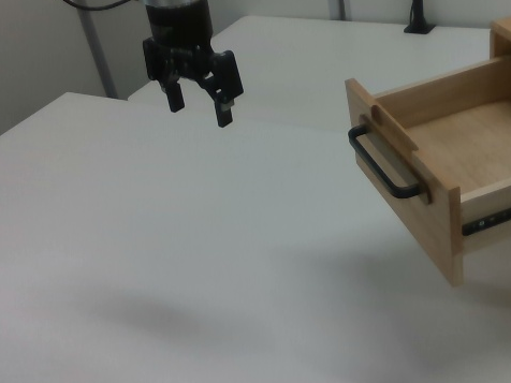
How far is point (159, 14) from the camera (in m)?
0.777
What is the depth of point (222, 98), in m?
0.831
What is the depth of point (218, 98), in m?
0.828
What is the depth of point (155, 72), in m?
0.883
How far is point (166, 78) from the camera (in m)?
0.864
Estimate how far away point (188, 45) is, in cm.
79.7
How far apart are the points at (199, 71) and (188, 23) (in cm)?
6.7
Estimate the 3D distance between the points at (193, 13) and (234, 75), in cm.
9.0
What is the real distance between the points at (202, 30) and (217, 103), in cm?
9.5
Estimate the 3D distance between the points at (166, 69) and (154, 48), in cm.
3.7
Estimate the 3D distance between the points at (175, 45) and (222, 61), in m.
0.060
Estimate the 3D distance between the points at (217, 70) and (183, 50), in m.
0.059
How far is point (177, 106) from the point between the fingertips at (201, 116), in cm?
4.4
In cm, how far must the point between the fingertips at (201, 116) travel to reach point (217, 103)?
6.1
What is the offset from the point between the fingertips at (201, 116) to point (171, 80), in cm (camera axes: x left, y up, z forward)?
4.1, 4.8, -0.1
